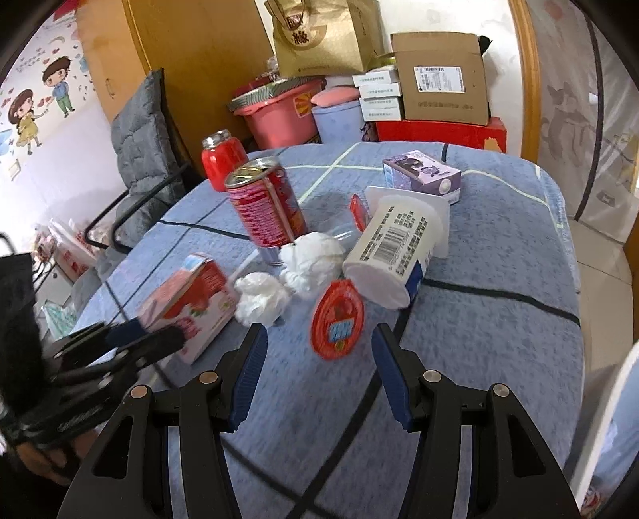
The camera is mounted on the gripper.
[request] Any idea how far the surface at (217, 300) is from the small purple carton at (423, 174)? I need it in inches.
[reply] 8.0 in
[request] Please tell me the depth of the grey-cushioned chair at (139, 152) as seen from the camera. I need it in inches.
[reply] 18.6 in
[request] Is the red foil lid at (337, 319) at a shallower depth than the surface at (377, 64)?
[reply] yes
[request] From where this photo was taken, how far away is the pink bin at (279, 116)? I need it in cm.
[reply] 66.7 cm
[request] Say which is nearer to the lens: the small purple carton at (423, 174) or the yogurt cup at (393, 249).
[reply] the yogurt cup
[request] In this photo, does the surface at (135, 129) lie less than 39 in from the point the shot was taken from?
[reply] yes
